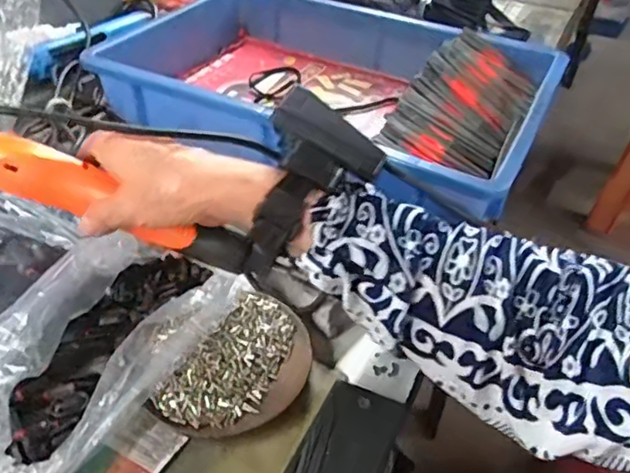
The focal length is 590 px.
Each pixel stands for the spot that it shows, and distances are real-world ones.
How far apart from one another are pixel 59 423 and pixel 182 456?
0.077 meters

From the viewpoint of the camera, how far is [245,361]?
0.394 m

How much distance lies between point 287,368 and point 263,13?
1.783 ft

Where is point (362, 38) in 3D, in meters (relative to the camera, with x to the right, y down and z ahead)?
(0.060, -0.253, 0.748)

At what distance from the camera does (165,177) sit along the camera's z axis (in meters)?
0.340

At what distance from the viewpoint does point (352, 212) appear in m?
0.338

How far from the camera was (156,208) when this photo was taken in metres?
0.346

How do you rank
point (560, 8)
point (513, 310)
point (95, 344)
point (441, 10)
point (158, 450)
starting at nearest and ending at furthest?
point (513, 310), point (158, 450), point (95, 344), point (441, 10), point (560, 8)

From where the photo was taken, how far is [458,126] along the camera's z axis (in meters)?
0.545

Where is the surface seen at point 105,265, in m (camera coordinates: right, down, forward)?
(-0.150, 0.021, 0.426)

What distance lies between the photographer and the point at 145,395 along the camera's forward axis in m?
0.373

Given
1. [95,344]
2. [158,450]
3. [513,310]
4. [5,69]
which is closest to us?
[513,310]

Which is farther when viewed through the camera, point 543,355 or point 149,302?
point 149,302

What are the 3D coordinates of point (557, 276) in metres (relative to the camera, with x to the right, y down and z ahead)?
(0.135, 0.022, 0.329)

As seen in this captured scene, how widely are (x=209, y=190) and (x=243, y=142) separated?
0.055m

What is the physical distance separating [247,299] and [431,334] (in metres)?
0.144

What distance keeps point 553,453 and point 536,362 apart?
0.164 ft

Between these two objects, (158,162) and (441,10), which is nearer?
(158,162)

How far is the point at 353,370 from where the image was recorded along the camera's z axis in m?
0.418

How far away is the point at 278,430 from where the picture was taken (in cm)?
37.8

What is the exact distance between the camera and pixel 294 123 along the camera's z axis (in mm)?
336

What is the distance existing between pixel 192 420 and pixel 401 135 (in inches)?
11.86

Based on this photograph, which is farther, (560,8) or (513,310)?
(560,8)
